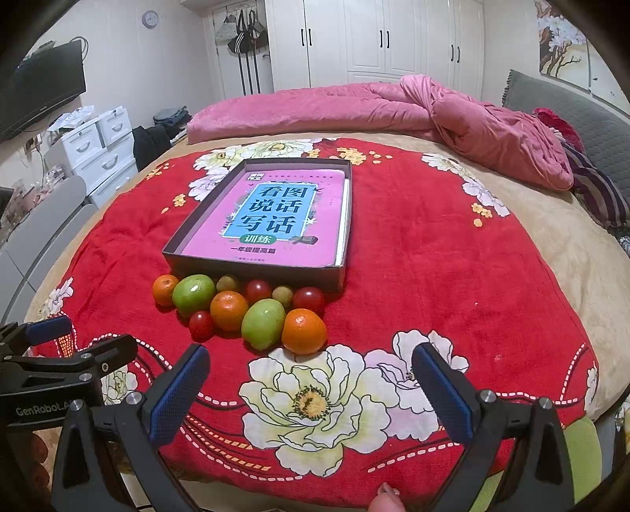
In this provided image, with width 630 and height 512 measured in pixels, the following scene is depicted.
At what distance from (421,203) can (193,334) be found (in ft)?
1.272

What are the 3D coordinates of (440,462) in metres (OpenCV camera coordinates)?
(0.106, 0.156, 0.134)

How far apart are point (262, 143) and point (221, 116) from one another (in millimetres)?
364

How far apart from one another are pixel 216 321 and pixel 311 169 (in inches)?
14.44

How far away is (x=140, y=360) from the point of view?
0.203 m

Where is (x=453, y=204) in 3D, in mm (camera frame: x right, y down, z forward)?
(251, -126, 364)

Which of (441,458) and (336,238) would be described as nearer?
(441,458)

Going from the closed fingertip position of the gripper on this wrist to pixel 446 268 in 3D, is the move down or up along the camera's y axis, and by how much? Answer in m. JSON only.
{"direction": "up", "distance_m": 0.045}

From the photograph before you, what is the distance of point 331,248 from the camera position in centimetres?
30.6

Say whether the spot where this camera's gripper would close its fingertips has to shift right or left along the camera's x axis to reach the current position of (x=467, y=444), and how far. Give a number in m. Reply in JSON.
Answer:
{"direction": "right", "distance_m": 0.049}

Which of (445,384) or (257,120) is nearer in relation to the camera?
(445,384)

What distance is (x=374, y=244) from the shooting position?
0.306 meters

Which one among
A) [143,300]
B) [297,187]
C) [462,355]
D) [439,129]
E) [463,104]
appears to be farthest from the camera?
[439,129]

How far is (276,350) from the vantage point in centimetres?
22.1

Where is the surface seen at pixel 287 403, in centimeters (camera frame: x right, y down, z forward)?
(-2.1, 10.7, 18.2)

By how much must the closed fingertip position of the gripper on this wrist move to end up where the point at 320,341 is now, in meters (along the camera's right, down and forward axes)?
(0.006, 0.023, 0.082)

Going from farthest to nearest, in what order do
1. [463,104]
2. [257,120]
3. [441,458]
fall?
[257,120] → [463,104] → [441,458]

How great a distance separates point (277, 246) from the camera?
1.015 feet

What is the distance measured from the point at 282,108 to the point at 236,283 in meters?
0.760

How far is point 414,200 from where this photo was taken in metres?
0.378

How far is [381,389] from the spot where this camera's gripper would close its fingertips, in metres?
0.096

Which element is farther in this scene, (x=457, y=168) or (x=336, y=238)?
(x=457, y=168)

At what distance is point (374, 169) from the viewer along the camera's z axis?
17.85 inches

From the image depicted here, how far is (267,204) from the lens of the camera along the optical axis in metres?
0.382

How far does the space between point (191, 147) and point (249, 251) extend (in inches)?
28.54

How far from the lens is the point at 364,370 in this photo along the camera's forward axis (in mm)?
194

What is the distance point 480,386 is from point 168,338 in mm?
324
